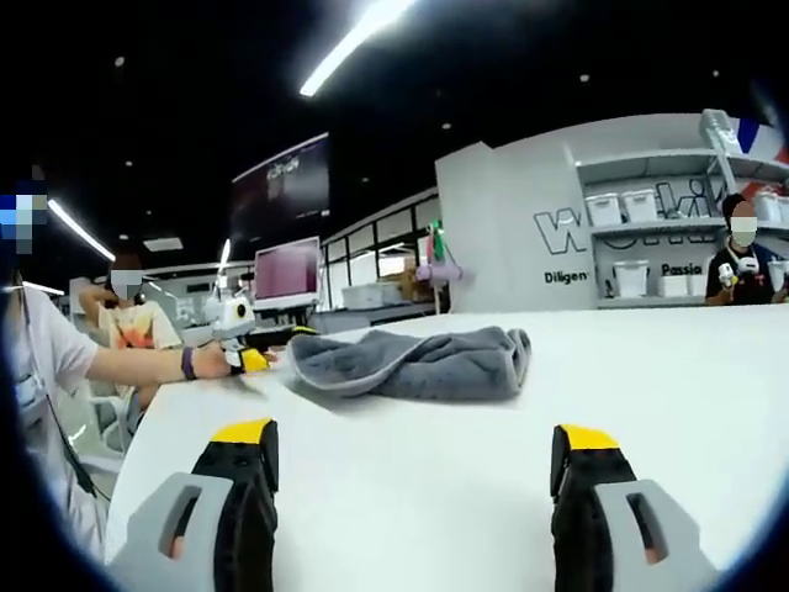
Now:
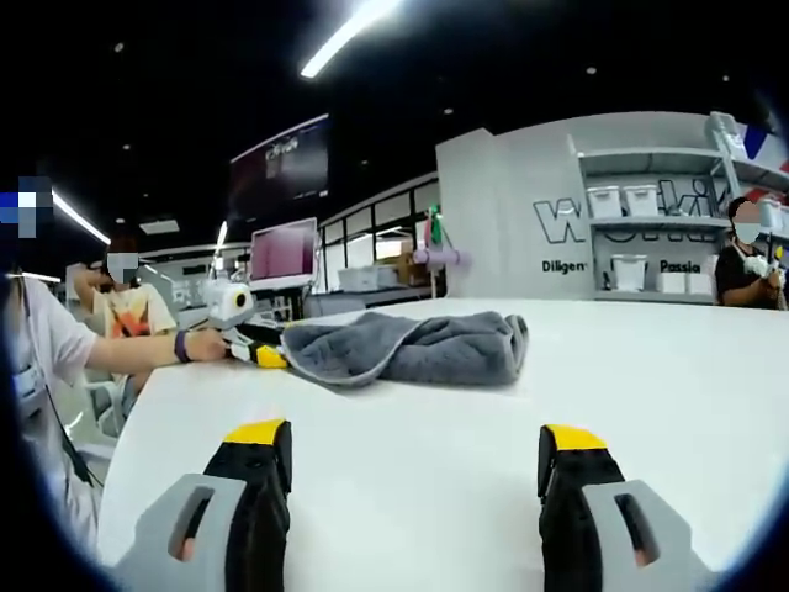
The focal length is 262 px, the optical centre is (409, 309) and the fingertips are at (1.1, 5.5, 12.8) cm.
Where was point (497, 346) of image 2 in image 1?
[499, 362]
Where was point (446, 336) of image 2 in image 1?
[449, 352]
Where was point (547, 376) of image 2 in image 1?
[551, 388]
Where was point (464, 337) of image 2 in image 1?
[466, 353]
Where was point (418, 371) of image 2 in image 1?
[422, 388]
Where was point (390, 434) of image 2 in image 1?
[396, 450]
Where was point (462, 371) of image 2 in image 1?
[465, 387]
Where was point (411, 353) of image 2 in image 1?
[414, 370]
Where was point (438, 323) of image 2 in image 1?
[440, 341]
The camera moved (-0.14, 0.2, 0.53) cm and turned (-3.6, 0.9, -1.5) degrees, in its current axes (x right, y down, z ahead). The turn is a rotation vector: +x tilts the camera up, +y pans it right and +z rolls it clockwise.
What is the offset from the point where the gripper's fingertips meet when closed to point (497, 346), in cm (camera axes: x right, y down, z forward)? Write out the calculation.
In image 1: (499, 362)
Lens distortion: small
Corrected for the turn = (499, 362) rotated by (3.6, -0.9, 1.5) degrees = (492, 347)
Shift in x = 492 - 497 = -5 px, too small to triangulate
Estimated depth: about 22.7 cm
Right of the camera: about 7.9 cm
Down from the camera: about 3.4 cm
From the fingertips = (right, down, depth) - fingertips = (7.9, 3.4, 22.7) - (1.1, 5.5, 12.8) = (6.8, -2.1, 9.9) cm
Between the fingers? no
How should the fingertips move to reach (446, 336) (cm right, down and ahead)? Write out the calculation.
In image 1: (449, 352)
Lens distortion: small
Corrected for the turn = (449, 352) rotated by (3.6, -0.9, 1.5) degrees = (444, 336)
Shift in x = 444 - 446 = -2 px, too small to triangulate
Estimated depth: about 29.8 cm
Right of the camera = (x - centre x) * depth / focal length = (446 - 409) * 29.8 / 262 = 4.2 cm
Down from the camera = (y - centre y) * depth / focal length = (336 - 309) * 29.8 / 262 = 3.1 cm
From the fingertips = (right, down, depth) - fingertips = (4.2, 3.1, 29.8) - (1.1, 5.5, 12.8) = (3.1, -2.4, 17.0) cm
Between the fingers? no
